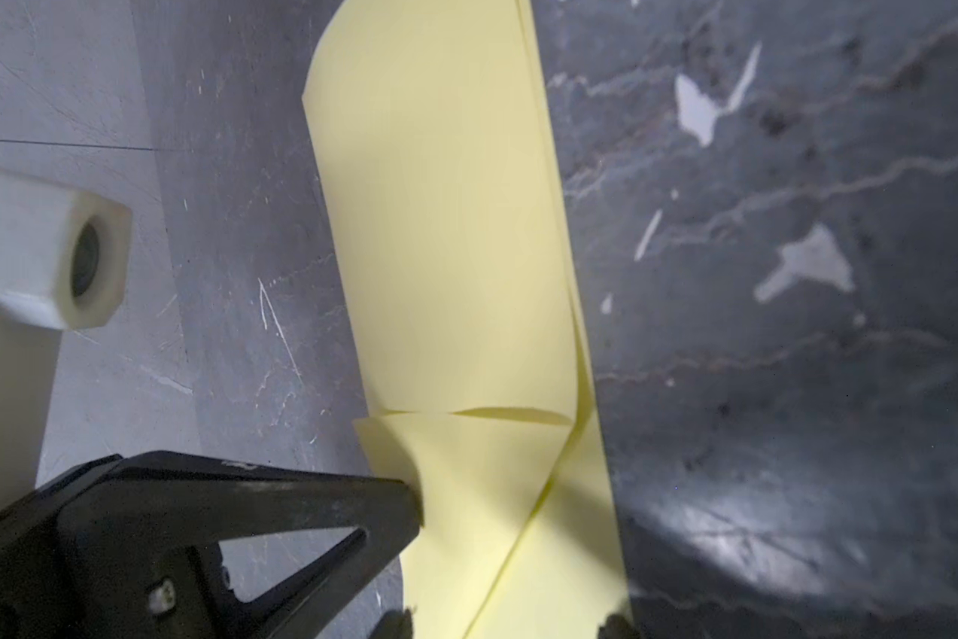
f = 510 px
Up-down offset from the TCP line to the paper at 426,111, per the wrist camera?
Up 3.2 inches.

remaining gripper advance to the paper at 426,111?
2.6 inches.

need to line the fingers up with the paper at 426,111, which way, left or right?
Left.

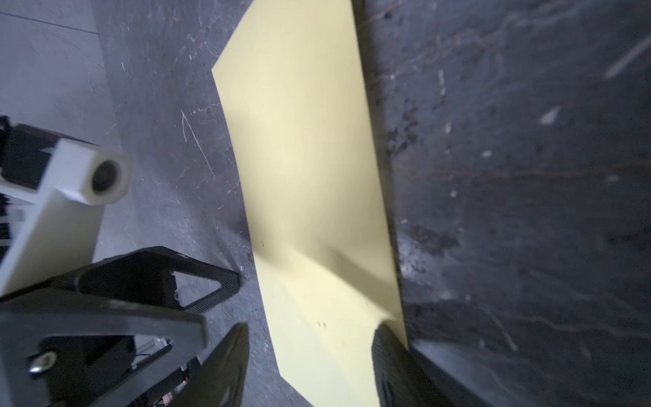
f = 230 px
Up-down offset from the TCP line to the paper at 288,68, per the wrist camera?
Up 3.6 inches.

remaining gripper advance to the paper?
2.0 inches.

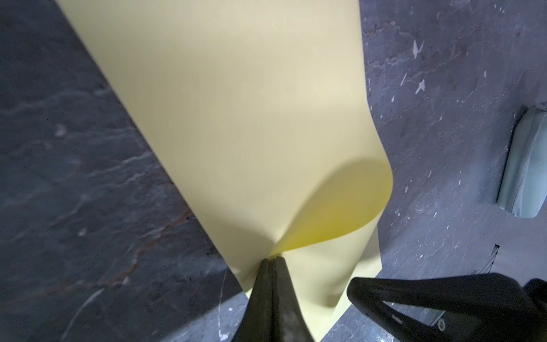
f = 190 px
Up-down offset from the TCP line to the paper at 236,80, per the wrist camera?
Up 3.2 inches.

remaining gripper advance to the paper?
0.4 inches.

